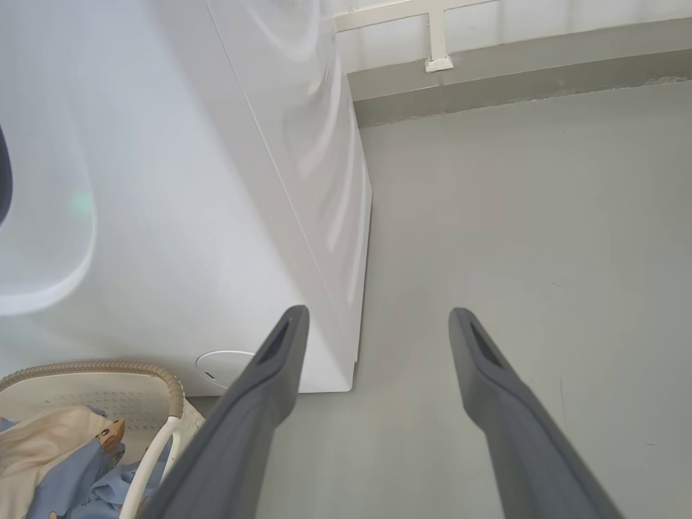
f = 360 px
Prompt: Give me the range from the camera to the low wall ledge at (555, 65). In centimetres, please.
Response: 77.9cm.

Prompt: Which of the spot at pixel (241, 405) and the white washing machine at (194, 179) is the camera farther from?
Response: The white washing machine at (194, 179).

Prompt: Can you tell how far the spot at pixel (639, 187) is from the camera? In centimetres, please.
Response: 54.7cm.

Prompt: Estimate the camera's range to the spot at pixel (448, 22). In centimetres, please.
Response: 90.7cm.

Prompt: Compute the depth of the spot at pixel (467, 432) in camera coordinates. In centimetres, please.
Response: 36.5cm.

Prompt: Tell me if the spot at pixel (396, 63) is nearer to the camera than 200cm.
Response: Yes.

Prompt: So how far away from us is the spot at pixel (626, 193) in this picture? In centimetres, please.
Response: 54.7cm.

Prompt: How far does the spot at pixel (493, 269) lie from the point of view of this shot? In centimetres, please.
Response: 51.0cm.

